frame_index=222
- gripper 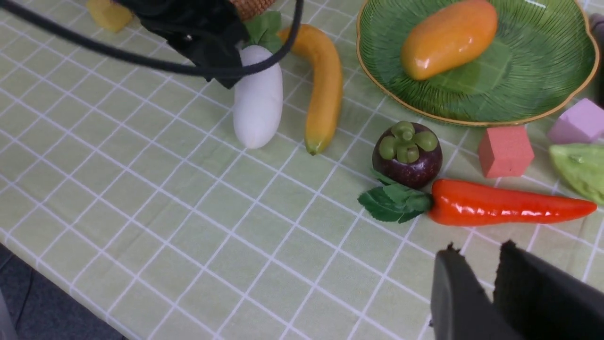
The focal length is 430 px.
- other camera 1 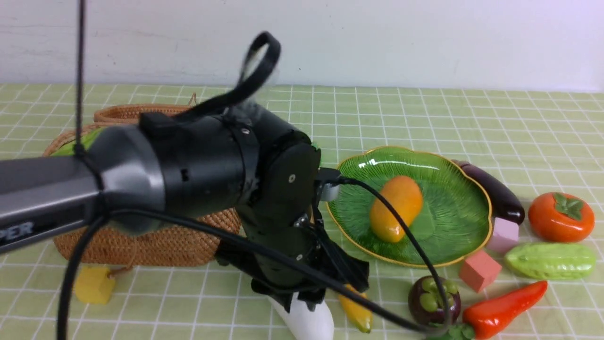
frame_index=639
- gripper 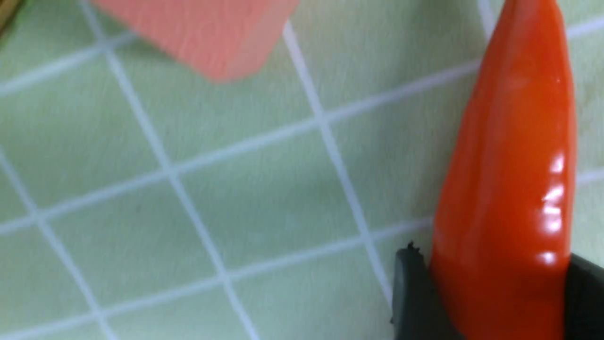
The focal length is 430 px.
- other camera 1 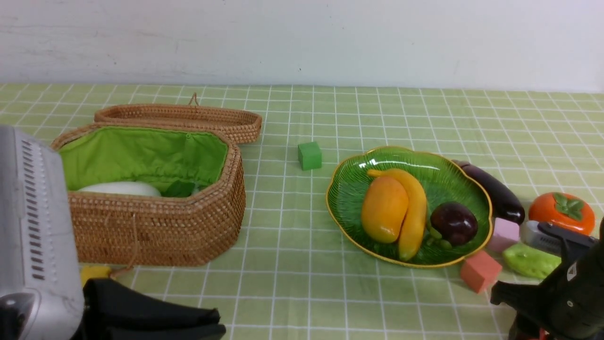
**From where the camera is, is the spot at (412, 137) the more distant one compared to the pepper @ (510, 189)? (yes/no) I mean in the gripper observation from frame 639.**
yes

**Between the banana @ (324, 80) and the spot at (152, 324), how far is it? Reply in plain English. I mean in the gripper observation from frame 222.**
A straight line from the spot at (152, 324) to the banana @ (324, 80) would be 29.0 cm long.

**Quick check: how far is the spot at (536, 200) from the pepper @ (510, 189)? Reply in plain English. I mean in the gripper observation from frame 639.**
The spot at (536, 200) and the pepper @ (510, 189) are 0.6 cm apart.

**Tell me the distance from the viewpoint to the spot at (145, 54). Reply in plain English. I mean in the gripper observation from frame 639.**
The depth of the spot at (145, 54) is 12.5 cm.

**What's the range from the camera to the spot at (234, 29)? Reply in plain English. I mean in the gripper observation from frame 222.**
The z-distance from the camera to the spot at (234, 29) is 33.0 cm.

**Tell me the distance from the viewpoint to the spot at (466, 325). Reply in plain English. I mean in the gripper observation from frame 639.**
Measured from the camera, the spot at (466, 325) is 9.9 cm away.

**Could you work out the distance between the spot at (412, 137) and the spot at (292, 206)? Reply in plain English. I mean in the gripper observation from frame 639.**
A straight line from the spot at (412, 137) to the spot at (292, 206) would be 4.2 cm long.

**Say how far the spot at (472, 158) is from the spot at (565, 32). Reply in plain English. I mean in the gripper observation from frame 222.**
The distance of the spot at (472, 158) from the spot at (565, 32) is about 19.4 cm.

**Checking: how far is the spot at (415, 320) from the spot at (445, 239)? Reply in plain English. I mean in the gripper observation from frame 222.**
distance from the spot at (415, 320) to the spot at (445, 239) is roughly 7.9 cm

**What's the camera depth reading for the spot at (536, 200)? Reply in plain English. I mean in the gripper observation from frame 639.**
The distance from the camera to the spot at (536, 200) is 9.2 cm.

